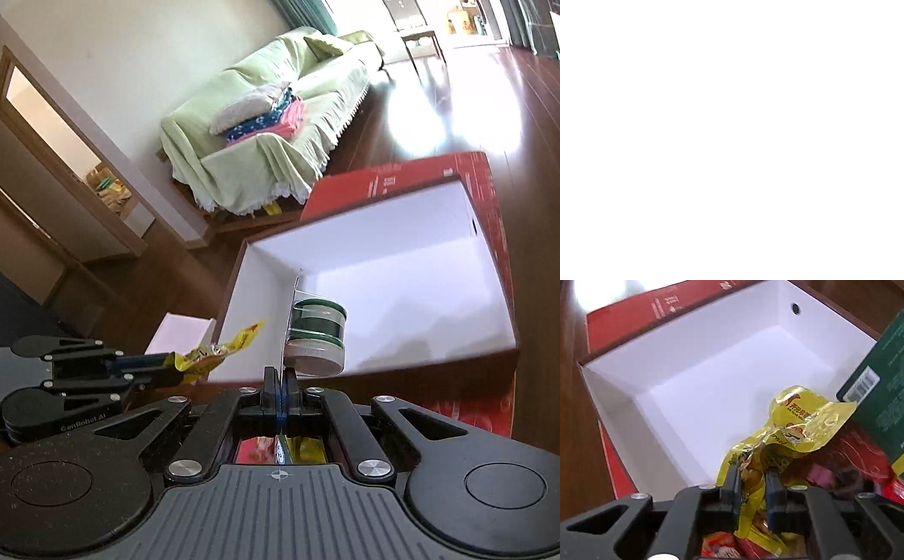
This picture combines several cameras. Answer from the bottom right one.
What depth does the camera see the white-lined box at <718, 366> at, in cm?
47.9cm
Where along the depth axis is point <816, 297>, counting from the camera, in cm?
40.6cm
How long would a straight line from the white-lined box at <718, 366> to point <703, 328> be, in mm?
68mm
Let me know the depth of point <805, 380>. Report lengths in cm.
45.2cm
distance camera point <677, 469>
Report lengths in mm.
386mm
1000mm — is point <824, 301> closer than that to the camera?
yes
